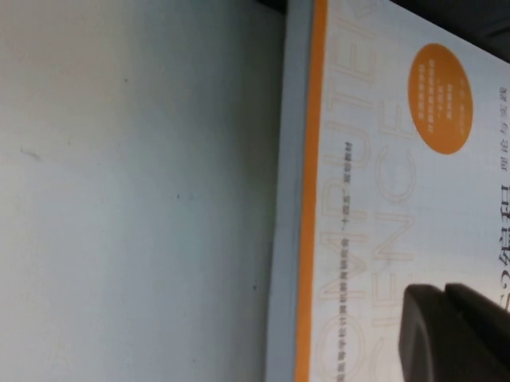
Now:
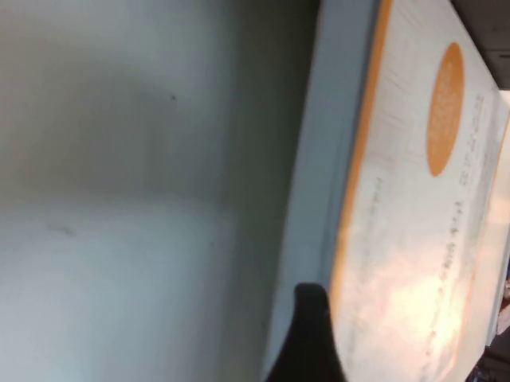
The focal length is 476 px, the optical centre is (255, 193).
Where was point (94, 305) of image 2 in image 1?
[72, 216]
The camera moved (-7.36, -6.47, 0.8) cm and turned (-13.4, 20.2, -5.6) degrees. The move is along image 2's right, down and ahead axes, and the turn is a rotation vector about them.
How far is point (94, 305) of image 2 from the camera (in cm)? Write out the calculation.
Match in image 1: (72, 216)
Lens distortion: small
Corrected for the turn = (72, 216) rotated by (13.4, -20.2, 5.6) degrees = (-166, 61)
Disparity in x = -166 - 94 = -260 px
Pixels from centre = -166 - 255 = -421 px
Depth = (focal length · move right - pixels from centre · move ahead) / disparity = (476 · (-7.36) - (-421) · 0.8) / (-260) = (-3503.36 - (-336.8)) / (-260) = -3166.56 / (-260) = 12.2 cm
